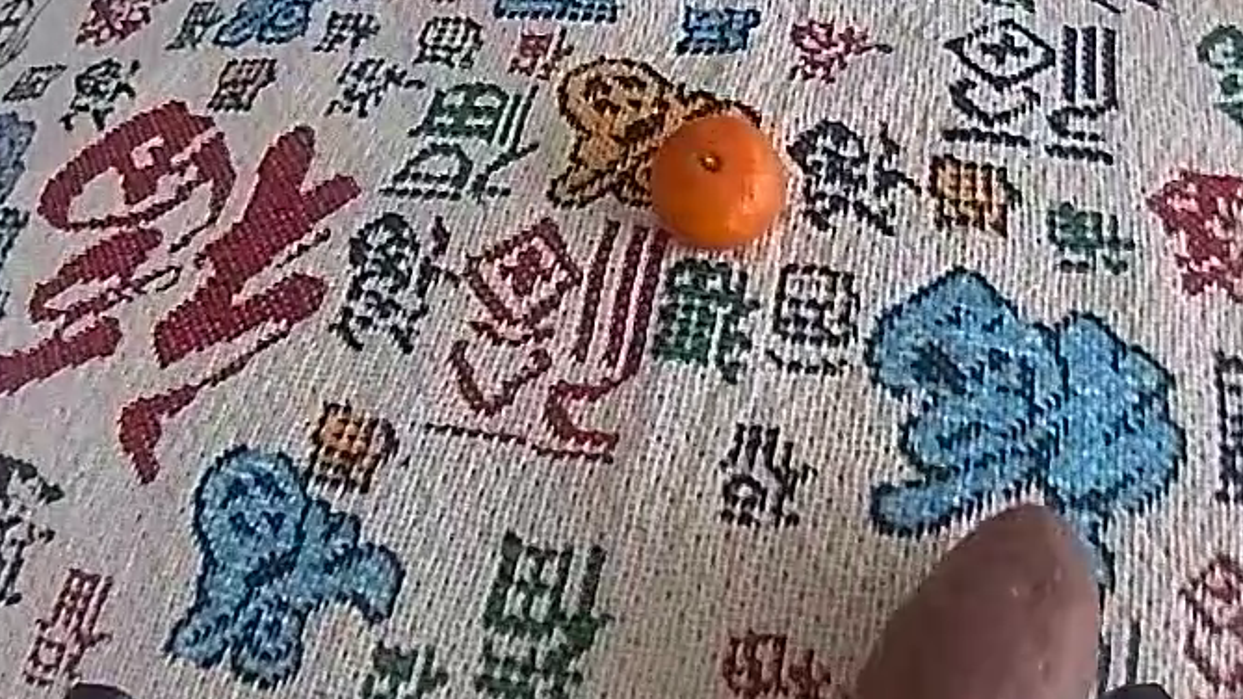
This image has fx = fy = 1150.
1. Hey, how wide's the small orange near (721,179), in millimeters? No need to be exact.
32
2. what is distance between the small orange near (721,179) and the brown oblong fruit near (980,673)
(in millimeters) No need to be exact.
133
3. Of the two, the small orange near (721,179) and the brown oblong fruit near (980,673), which one is farther back?
small orange
